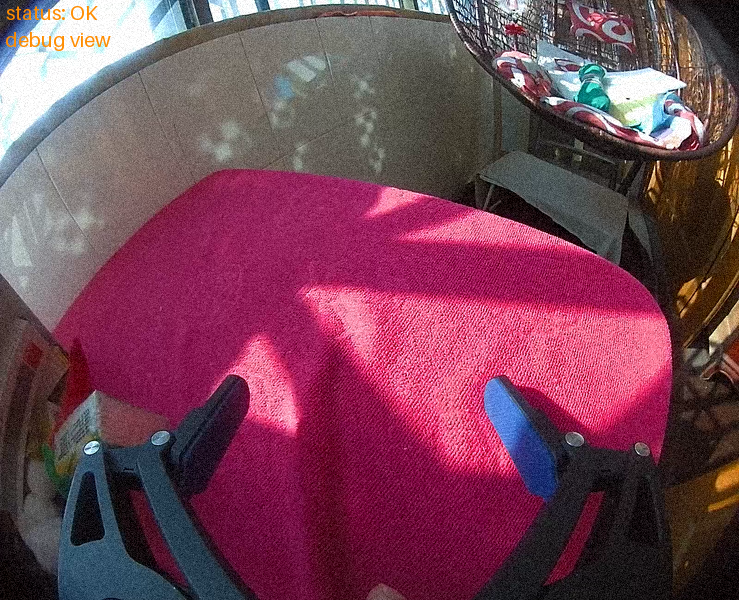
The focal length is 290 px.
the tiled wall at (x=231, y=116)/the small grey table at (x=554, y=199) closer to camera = The tiled wall.
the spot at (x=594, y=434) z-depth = 88 mm.
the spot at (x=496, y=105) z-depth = 1190 mm.
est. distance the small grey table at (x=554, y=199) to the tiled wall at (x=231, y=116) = 984 mm.
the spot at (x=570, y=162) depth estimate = 1327 mm.
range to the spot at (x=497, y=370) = 121 mm.
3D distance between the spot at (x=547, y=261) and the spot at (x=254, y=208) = 263 mm.
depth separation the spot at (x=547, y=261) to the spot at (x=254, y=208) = 111 mm.
